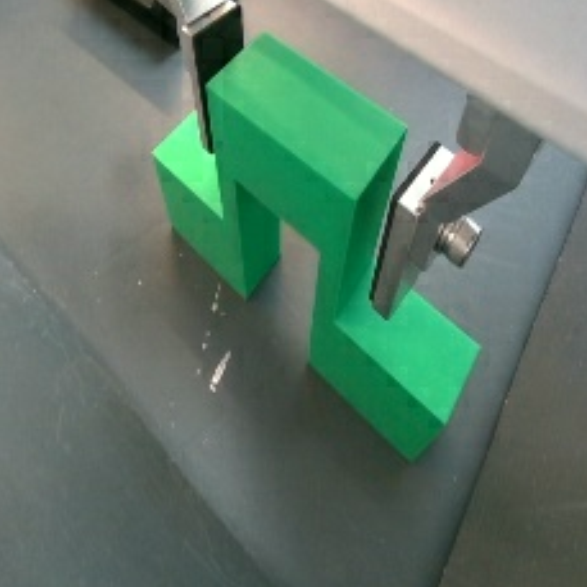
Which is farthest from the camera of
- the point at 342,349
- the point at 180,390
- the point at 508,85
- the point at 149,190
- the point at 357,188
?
the point at 149,190

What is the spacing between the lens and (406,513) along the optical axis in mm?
176

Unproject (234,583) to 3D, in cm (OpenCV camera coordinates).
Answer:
(-2.2, 8.0, 14.7)

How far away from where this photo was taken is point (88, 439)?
157 mm

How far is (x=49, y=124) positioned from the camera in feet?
0.867

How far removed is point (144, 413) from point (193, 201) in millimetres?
80

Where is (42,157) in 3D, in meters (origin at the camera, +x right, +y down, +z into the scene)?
(-0.165, -0.067, 0.252)

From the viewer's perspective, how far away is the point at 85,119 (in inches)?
10.50

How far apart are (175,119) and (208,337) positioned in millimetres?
128

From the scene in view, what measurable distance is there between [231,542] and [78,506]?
0.199 feet

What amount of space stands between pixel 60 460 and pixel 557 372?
208mm

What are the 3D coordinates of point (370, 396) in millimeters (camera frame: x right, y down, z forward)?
(33, 33, 175)

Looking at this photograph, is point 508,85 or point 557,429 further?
point 557,429

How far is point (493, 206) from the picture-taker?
24.4 centimetres

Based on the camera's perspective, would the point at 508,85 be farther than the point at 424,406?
No

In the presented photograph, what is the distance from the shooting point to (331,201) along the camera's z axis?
121 mm

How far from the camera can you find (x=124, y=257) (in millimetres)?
224

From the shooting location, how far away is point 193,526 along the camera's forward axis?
0.505 ft

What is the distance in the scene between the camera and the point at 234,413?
0.628 ft

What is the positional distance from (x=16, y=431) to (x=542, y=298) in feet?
0.828

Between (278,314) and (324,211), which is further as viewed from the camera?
(278,314)

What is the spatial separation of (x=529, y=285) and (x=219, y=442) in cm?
17.7

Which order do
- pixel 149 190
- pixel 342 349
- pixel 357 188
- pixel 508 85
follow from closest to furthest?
pixel 508 85 < pixel 357 188 < pixel 342 349 < pixel 149 190
